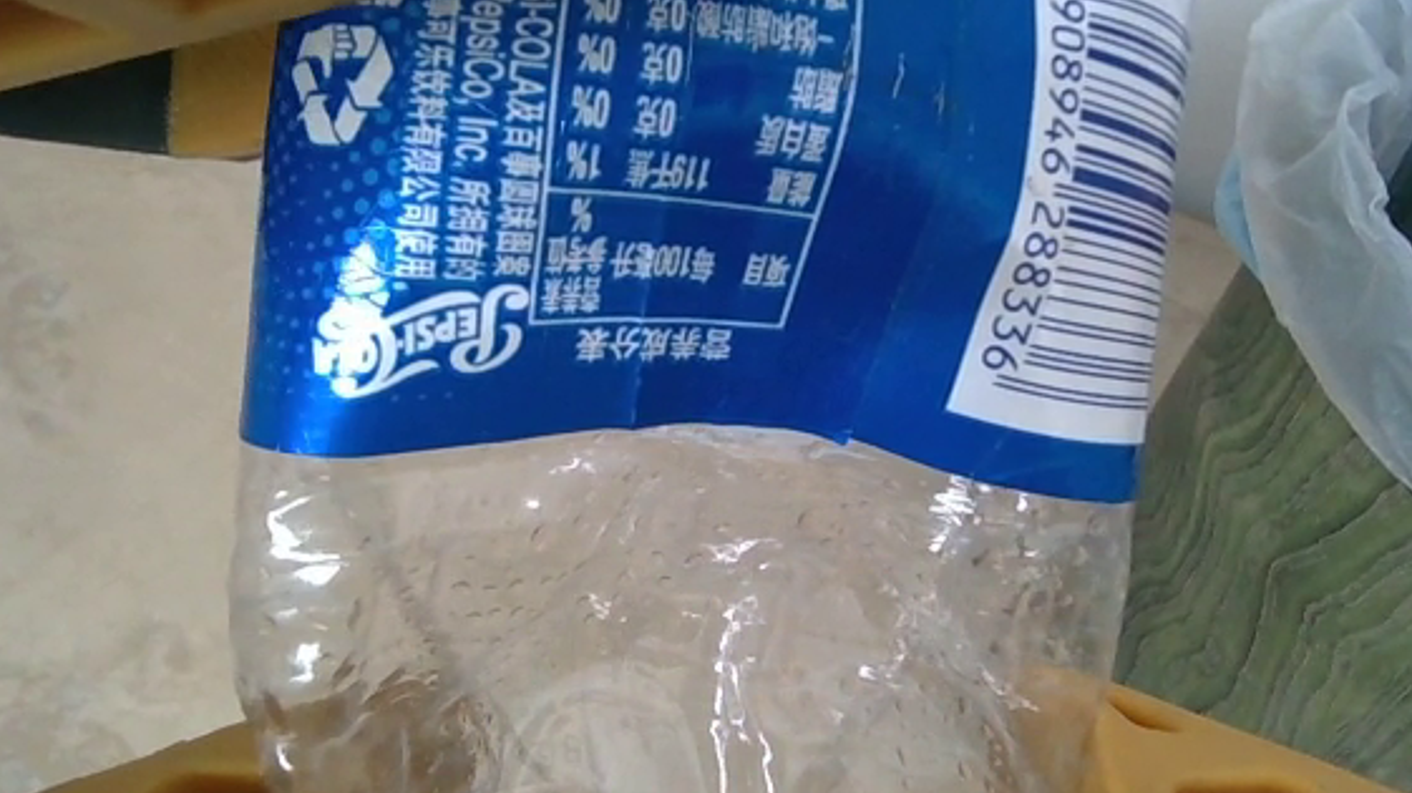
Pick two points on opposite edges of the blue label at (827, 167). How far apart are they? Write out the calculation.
Real span ~ 6.3 cm
Edge pixels: (270, 136), (1168, 187)
Span in the image = sqrt((1168 - 270)**2 + (187 - 136)**2) = 899 px
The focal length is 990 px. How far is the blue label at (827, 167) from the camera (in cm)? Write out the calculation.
Depth = focal length * real span / span in the image = 990 * 6.3 / 899 = 6.9 cm
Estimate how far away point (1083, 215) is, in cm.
7.3
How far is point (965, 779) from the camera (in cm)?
6.8
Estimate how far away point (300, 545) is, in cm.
6.1
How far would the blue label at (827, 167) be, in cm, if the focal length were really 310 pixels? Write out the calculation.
Depth = focal length * real span / span in the image = 310 * 6.3 / 899 = 2.2 cm
